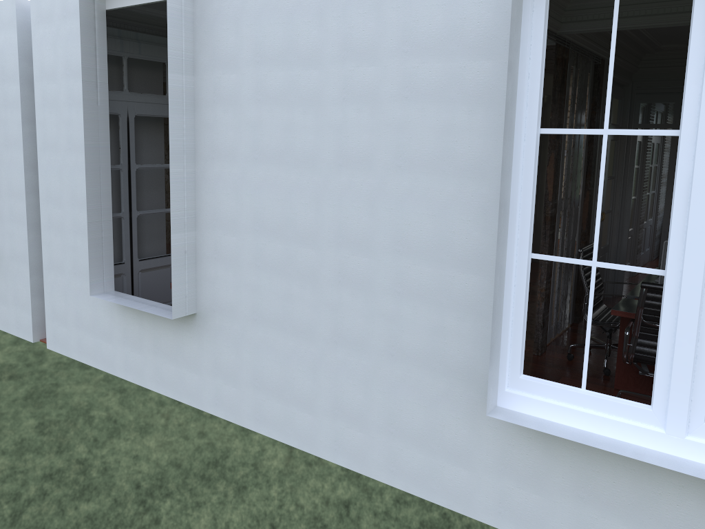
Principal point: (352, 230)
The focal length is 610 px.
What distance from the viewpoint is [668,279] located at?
2.39 metres

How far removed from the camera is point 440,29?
2955mm

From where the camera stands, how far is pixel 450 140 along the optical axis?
117 inches

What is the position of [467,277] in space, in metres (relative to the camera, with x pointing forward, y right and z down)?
(3.01, 0.57, 0.23)

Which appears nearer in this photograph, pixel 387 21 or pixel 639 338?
pixel 387 21

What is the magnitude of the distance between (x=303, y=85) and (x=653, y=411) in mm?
2376

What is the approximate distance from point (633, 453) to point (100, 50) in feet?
13.7

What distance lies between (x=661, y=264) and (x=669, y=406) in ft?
7.83

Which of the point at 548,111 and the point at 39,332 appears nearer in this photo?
the point at 39,332

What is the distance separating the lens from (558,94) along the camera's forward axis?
5197 millimetres

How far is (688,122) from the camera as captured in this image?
7.51 ft

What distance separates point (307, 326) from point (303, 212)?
69 cm

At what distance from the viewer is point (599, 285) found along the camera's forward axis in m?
5.49

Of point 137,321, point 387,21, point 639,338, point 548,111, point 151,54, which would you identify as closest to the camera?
point 387,21

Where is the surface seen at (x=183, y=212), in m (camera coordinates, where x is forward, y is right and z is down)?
(4.02, -1.12, -0.12)

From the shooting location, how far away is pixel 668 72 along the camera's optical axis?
23.7ft

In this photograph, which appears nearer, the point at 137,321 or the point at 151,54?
the point at 137,321

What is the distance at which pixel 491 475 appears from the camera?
3.05 metres

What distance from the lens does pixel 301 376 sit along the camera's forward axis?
371 cm

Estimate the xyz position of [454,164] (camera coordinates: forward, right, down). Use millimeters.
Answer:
(2984, 501, -320)

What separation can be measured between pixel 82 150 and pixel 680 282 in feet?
14.0

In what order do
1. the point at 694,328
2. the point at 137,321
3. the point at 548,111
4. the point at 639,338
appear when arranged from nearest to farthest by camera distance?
the point at 694,328 → the point at 639,338 → the point at 137,321 → the point at 548,111

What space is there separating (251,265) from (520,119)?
6.42ft
